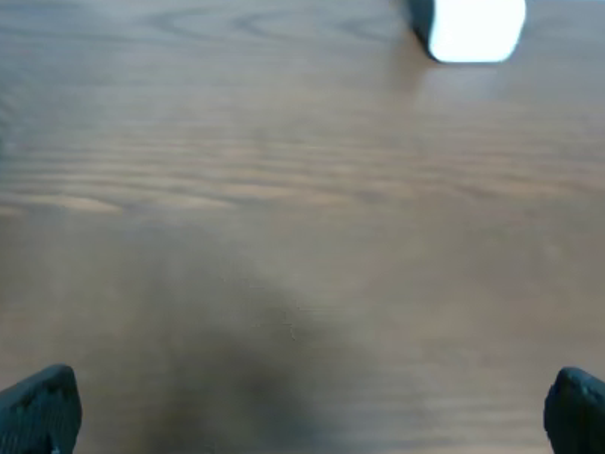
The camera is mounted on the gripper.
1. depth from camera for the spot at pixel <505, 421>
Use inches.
10.2 inches.
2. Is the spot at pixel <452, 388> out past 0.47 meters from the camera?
No.
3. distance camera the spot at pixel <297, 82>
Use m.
0.439 meters.
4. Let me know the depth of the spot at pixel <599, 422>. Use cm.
7.8 centimeters.
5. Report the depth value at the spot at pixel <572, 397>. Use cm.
8.6 centimeters.
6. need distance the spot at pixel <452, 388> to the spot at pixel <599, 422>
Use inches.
8.0 inches.
